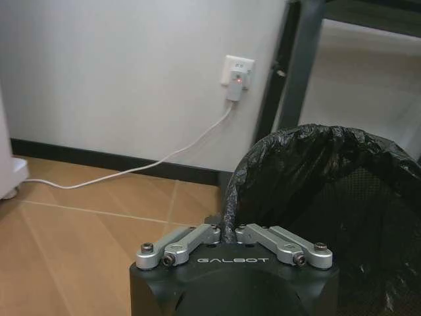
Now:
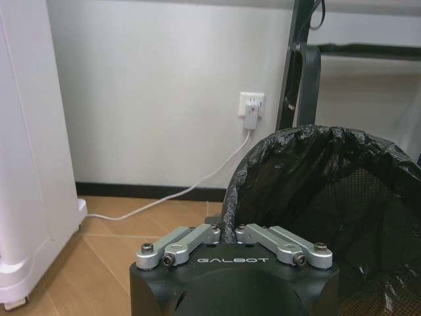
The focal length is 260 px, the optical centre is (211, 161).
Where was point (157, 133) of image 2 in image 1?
[125, 94]
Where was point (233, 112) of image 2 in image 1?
[215, 79]
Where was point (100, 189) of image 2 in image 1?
[55, 153]
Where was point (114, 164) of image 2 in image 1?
[73, 126]
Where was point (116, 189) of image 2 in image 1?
[73, 154]
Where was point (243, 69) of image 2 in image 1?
[232, 27]
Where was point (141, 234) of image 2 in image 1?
[93, 209]
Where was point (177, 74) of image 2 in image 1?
[153, 24]
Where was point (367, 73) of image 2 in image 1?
[375, 50]
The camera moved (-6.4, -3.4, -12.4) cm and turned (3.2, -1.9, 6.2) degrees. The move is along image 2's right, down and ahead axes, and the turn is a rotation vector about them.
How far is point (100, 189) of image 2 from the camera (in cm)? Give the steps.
In image 1: (55, 153)
Lens distortion: small
With the camera's turn undone = (55, 153) rotated by (-3.2, 1.9, -6.2) degrees = (67, 184)
Shift in x = 67 − 100 = -33 px
Pixels from centre = 67 − 211 = -144 px
Depth = (focal length × move right − pixels from centre × move ahead) ÷ shift = (260 × (-6.4) − (-144) × (-12.4)) ÷ (-33) = (-1664 − 1785.6) ÷ (-33) = -3449.6 ÷ (-33) = 104.5 cm
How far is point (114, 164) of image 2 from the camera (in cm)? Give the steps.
In image 1: (73, 126)
Lens distortion: small
With the camera's turn undone = (73, 126) rotated by (-3.2, 1.9, -6.2) degrees = (82, 155)
Shift in x = 82 − 114 = -32 px
Pixels from centre = 82 − 211 = -129 px
Depth = (focal length × move right − pixels from centre × move ahead) ÷ shift = (260 × (-6.4) − (-129) × (-12.4)) ÷ (-32) = (-1664 − 1599.6) ÷ (-32) = -3263.6 ÷ (-32) = 102.0 cm
